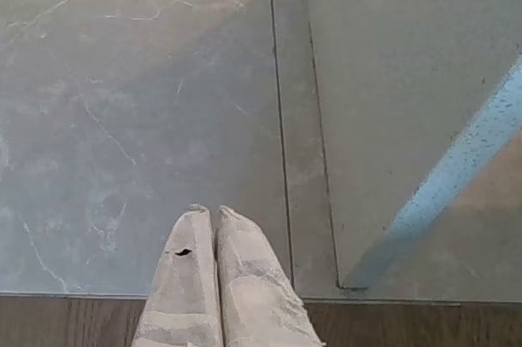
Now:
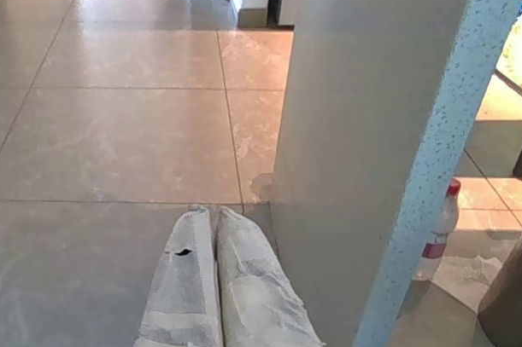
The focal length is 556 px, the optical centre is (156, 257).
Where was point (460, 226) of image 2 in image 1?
out of view
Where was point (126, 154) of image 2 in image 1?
out of view
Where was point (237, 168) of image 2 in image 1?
out of view
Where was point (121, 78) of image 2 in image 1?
out of view
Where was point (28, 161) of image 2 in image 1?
out of view
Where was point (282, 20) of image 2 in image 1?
out of view
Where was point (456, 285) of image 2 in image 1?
out of view
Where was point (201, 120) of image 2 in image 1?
out of view
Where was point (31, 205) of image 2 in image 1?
out of view
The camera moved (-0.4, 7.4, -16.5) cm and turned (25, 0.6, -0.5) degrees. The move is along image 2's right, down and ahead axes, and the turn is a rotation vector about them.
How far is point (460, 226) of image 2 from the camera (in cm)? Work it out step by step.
Same point in image 1: out of view, so can't triangulate
Depth: about 121.3 cm
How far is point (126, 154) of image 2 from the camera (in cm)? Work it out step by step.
Same point in image 1: out of view, so can't triangulate
Depth: about 144.1 cm
